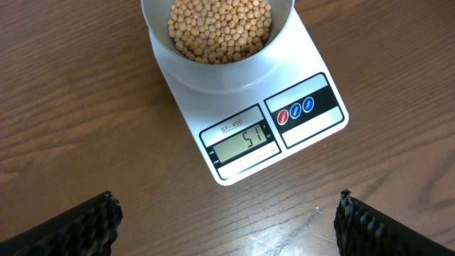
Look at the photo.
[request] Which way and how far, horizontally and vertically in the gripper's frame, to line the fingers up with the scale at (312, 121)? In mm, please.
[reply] right: 84 mm, then down: 24 mm
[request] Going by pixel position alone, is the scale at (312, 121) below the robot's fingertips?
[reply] no
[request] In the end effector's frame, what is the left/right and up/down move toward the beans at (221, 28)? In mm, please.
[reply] left: 7 mm, then up: 62 mm
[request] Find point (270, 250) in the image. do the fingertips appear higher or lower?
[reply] higher
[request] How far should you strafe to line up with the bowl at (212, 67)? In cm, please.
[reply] left: 1.4 cm
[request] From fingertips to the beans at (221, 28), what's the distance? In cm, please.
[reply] approx. 16.9 cm
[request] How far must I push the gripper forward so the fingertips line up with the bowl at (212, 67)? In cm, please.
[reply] approx. 12.5 cm
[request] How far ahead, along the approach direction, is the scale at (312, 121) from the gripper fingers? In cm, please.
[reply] approx. 14.2 cm
